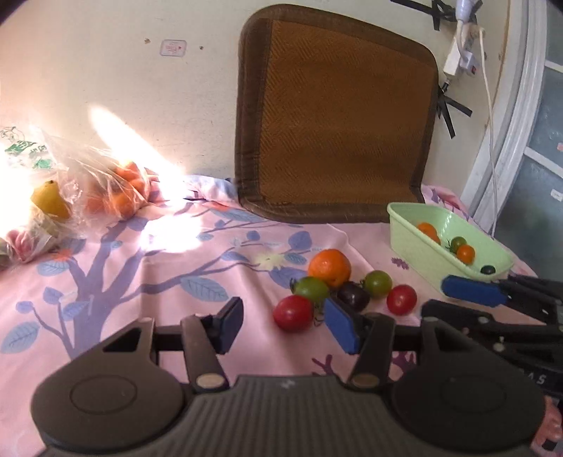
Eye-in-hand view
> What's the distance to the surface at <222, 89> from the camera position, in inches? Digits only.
12.4
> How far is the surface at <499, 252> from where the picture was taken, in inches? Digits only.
12.0
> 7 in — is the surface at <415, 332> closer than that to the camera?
Yep
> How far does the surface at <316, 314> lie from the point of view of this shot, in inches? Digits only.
8.3
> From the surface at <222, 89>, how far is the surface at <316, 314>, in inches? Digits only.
12.4
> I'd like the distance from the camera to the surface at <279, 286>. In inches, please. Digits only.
9.2
